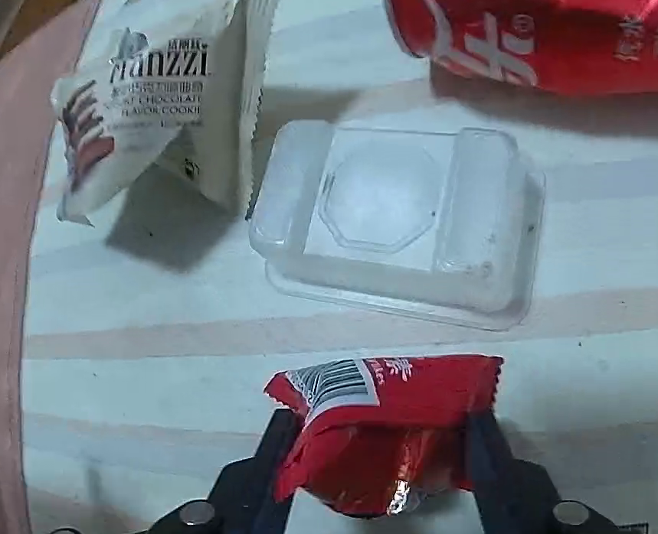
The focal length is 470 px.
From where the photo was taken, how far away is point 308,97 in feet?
0.592

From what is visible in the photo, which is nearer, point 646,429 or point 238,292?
point 646,429

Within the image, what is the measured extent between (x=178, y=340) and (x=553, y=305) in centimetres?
13.3

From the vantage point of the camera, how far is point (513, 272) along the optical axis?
0.434ft

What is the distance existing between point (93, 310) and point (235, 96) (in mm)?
118

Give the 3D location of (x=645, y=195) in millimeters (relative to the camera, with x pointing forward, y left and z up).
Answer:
(125, -99, 25)

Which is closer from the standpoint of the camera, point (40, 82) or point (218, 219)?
point (218, 219)

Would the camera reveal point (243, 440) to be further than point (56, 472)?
No

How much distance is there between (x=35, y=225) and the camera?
0.235 m

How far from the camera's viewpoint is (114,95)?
13.9 cm

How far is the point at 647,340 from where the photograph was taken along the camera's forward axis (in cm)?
11.5

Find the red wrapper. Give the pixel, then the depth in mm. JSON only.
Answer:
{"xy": [387, 426], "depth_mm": 103}

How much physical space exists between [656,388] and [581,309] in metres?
0.034

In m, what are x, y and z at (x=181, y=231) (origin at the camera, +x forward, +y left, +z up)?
(0.187, 0.060, 0.015)

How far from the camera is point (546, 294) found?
0.130 m

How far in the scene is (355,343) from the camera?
5.84 inches

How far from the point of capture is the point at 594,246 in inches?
5.03

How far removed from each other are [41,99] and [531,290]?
12.79 inches
